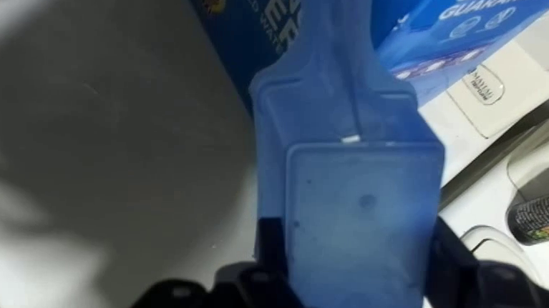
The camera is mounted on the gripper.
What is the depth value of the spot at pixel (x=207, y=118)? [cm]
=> 42.4 cm
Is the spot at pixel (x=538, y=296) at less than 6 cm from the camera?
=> Nope
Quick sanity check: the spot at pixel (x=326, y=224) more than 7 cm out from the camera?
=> Yep
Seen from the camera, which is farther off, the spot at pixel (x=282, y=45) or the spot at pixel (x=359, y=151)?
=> The spot at pixel (x=282, y=45)
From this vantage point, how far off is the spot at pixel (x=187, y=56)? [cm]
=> 44.1 cm
